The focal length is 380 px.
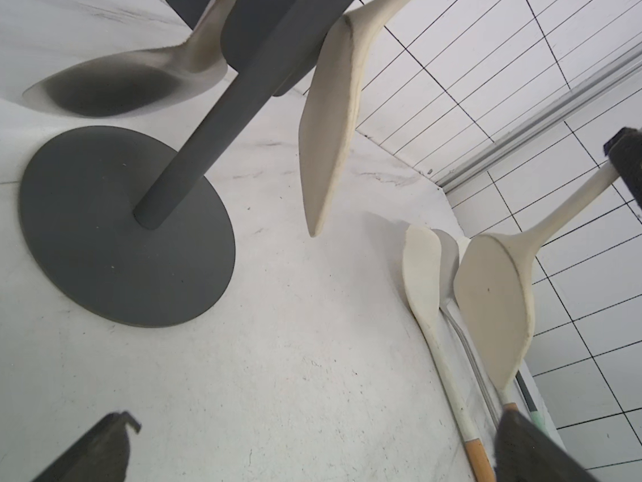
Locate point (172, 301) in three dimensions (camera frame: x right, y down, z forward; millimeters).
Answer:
(-91, 34, 232)

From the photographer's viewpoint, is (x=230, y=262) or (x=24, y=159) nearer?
(x=24, y=159)

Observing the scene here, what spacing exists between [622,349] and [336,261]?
0.54 metres

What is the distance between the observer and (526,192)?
78.9cm

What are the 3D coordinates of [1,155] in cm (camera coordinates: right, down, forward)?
(-17.2, -4.3, 19.2)

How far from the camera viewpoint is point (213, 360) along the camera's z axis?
240 millimetres

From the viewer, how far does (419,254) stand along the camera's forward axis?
47.3 centimetres

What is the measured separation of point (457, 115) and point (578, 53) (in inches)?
8.24

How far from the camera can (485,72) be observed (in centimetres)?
64.4

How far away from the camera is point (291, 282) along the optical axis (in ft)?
1.08

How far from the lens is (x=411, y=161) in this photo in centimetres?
79.8

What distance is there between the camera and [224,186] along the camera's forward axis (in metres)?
0.32

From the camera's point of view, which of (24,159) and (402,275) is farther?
(402,275)

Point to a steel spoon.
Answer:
[117, 89]

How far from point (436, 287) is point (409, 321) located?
72 millimetres

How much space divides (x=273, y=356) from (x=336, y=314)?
93 mm

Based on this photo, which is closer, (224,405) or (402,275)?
(224,405)

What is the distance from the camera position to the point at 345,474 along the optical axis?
0.28 metres
